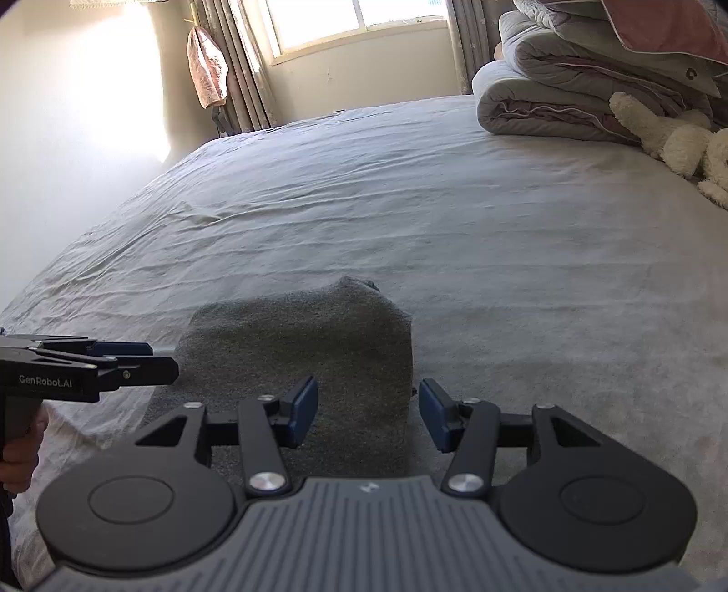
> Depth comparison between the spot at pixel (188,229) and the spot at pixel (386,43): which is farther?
the spot at pixel (386,43)
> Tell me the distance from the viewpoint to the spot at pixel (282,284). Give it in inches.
13.1 inches
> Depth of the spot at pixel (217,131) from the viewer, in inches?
92.7 inches
